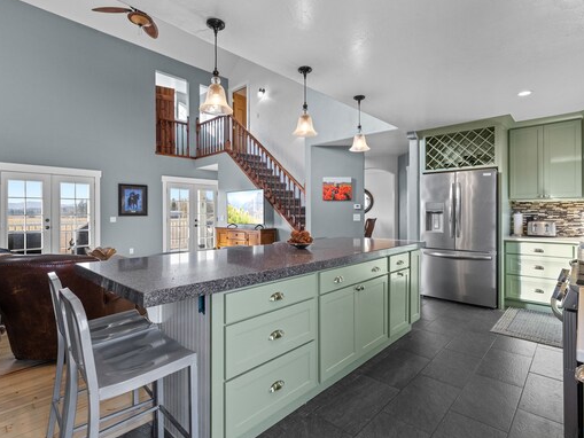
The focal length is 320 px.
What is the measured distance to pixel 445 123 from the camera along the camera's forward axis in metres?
4.29

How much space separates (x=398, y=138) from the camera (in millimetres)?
5156

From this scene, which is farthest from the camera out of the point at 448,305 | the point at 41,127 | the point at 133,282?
the point at 41,127

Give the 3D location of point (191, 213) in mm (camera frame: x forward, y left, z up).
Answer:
(8108, 2550, 133)

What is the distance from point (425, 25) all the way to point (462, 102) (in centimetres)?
172

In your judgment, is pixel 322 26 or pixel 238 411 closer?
pixel 238 411

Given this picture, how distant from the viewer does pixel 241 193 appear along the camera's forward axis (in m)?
7.00

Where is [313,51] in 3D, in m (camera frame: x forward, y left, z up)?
(2.46, -0.17, 1.28)

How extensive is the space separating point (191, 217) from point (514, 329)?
6885 mm

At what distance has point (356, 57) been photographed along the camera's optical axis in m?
2.55

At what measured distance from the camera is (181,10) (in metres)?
1.98

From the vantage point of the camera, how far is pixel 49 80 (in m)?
5.91

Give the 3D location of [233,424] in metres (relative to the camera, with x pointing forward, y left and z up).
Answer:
(1.51, 0.28, -0.97)

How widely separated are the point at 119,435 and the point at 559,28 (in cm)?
359

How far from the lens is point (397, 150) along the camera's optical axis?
6.31 metres

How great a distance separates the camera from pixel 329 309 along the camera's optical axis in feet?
6.77

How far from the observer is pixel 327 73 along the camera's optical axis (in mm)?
2882

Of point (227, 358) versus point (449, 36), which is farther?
point (449, 36)

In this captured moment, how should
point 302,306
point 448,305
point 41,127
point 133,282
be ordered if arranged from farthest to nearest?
point 41,127
point 448,305
point 302,306
point 133,282

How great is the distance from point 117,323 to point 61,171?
5756 millimetres

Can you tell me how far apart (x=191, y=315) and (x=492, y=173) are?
13.1 feet

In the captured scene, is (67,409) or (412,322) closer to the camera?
(67,409)

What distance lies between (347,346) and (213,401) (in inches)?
43.1
